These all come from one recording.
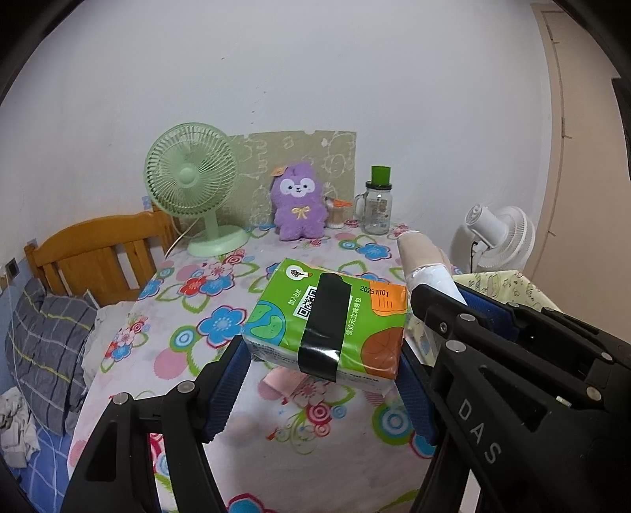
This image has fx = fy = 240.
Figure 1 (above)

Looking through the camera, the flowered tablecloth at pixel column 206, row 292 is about 431 mm away.
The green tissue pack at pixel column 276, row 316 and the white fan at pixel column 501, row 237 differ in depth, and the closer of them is the green tissue pack.
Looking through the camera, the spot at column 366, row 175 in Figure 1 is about 703 mm away.
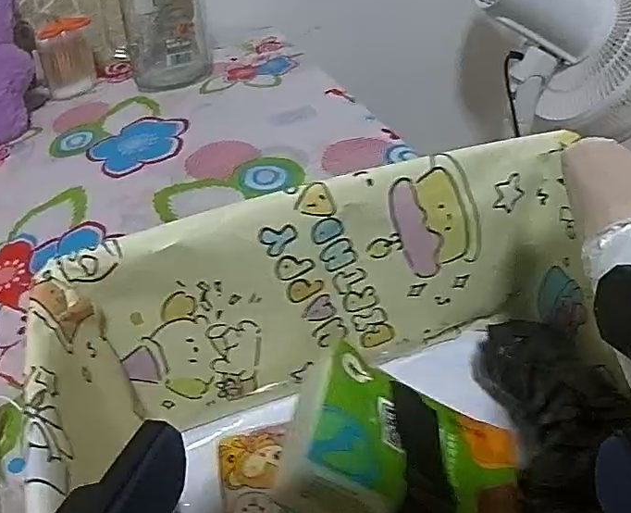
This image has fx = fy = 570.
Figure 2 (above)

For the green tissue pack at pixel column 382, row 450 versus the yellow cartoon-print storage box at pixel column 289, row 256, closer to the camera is the green tissue pack.
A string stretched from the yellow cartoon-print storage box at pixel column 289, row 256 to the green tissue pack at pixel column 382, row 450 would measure 68 mm.
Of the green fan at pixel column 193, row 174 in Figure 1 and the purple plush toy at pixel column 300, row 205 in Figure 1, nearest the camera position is the green fan.
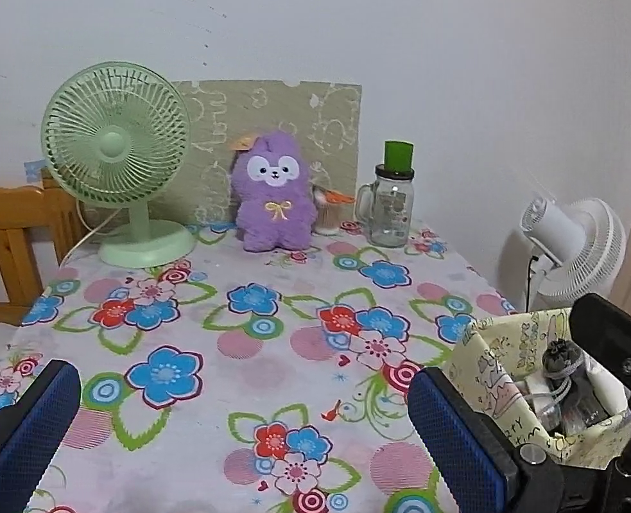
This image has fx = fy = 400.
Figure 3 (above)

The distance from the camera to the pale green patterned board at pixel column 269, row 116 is 718 mm.
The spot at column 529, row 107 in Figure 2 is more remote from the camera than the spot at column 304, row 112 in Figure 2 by 230 mm.
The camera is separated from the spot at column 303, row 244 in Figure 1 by 604 mm.
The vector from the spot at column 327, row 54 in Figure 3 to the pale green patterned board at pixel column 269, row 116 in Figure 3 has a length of 170 mm.
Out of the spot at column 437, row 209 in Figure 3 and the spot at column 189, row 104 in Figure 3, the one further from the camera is the spot at column 437, row 209 in Figure 3.
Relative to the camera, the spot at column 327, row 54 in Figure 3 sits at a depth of 690 mm.
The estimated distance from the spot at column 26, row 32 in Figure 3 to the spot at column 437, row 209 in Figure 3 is 959 mm.
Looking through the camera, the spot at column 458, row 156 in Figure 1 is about 697 mm away.
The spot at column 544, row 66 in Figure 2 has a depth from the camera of 634 mm.
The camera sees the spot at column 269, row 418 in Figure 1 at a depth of 230 mm.
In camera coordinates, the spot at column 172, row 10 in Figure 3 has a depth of 584 mm.
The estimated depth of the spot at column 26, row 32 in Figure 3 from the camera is 515 mm.
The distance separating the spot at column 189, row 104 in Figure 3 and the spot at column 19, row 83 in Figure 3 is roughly 357 mm.
